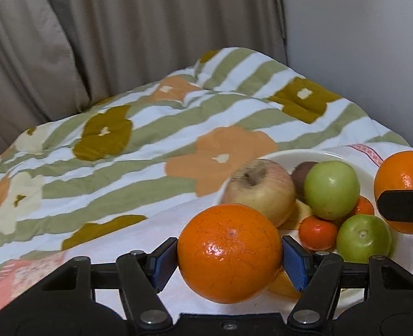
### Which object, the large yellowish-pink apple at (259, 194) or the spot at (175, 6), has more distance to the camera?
the spot at (175, 6)

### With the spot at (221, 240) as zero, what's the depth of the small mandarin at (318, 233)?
~9.4 centimeters

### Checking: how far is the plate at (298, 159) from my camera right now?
~31.0 centimeters

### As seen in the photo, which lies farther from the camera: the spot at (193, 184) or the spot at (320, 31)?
the spot at (320, 31)

